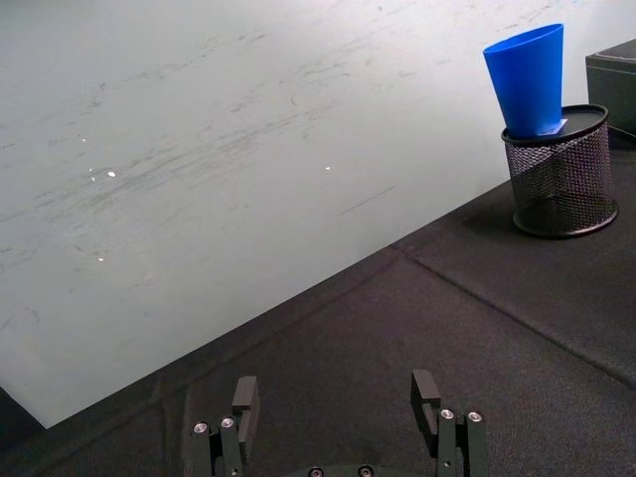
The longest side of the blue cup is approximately nine centimetres.
